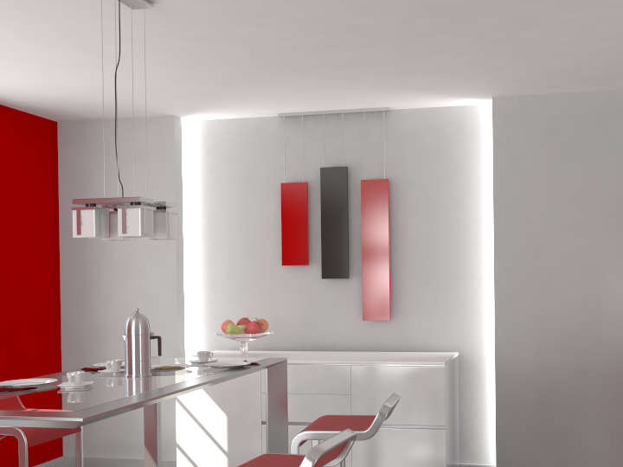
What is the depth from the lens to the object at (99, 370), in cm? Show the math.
Edge pixels: (81, 369), (123, 370)
Physical size parallel to the image plane: about 19.0 cm
Size in pixels = sqrt((123 - 81)^2 + (370 - 369)^2) = 42 px
Focal length: about 770 px
Distance = focal length * physical size / size in pixels = 770 * 19.0 / 42 = 348.3 cm
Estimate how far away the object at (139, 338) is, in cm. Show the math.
Edge pixels: (136, 308), (140, 376)
Physical size parallel to the image plane: about 28.9 cm
Size in pixels = sqrt((140 - 136)^2 + (376 - 308)^2) = 68 px
Distance = focal length * physical size / size in pixels = 770 * 28.9 / 68 = 327.2 cm
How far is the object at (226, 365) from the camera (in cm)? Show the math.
Edge pixels: (206, 363), (250, 365)
Physical size parallel to the image plane: about 20.3 cm
Size in pixels = sqrt((250 - 206)^2 + (365 - 363)^2) = 44 px
Distance = focal length * physical size / size in pixels = 770 * 20.3 / 44 = 355.2 cm
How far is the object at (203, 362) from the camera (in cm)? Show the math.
Edge pixels: (189, 361), (218, 361)
Physical size parallel to the image plane: about 14.0 cm
Size in pixels = 218 - 189 = 29 px
Distance = focal length * physical size / size in pixels = 770 * 14.0 / 29 = 371.7 cm
